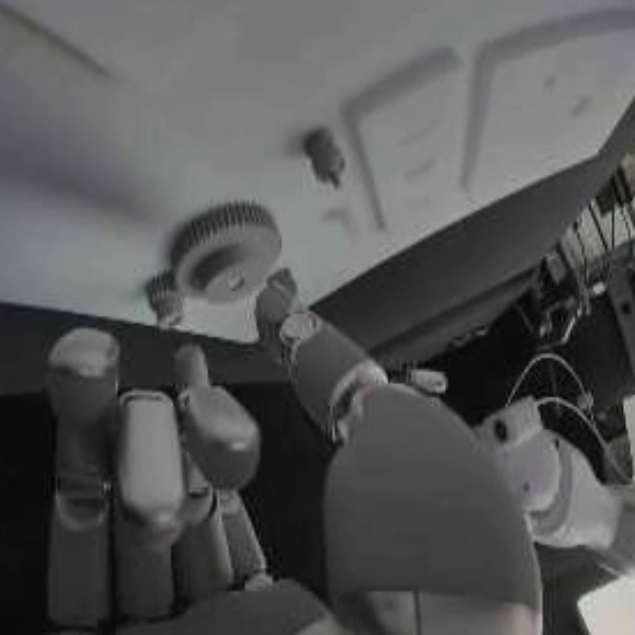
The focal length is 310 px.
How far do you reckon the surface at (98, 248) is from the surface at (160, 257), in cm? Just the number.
3.4
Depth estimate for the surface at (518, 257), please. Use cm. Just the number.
49.9
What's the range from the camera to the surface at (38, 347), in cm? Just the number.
15.1
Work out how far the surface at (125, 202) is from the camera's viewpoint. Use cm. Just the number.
10.9
